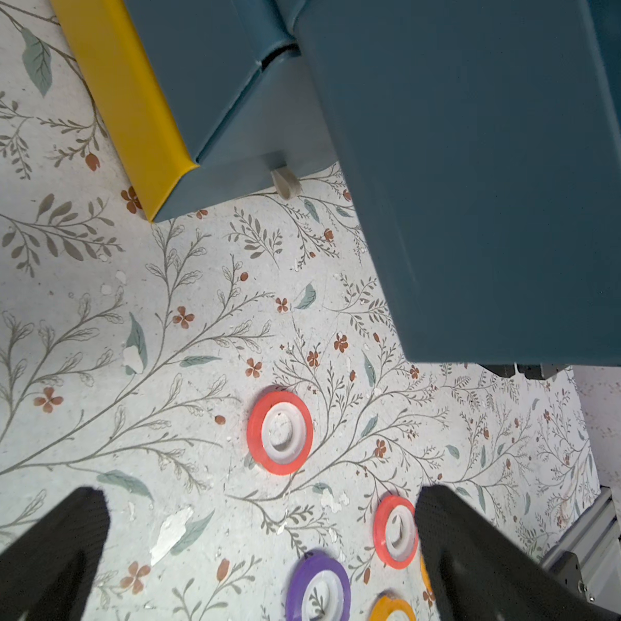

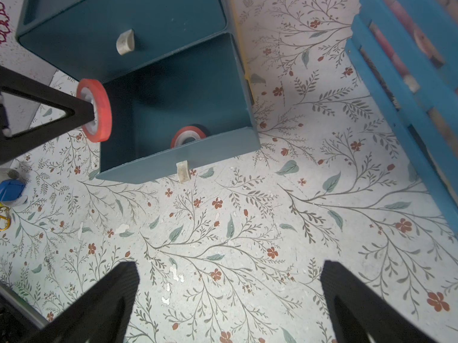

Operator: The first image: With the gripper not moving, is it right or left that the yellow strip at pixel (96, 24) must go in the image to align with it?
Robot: Right.
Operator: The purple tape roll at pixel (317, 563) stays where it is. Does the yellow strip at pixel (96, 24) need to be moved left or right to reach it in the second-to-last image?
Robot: Right.
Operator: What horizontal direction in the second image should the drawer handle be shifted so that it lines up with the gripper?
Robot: Right.
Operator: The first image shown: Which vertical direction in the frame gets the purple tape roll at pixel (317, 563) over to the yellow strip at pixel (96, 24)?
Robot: Up.
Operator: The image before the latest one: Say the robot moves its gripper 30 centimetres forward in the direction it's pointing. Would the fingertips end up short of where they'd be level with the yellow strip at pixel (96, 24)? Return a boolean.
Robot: False
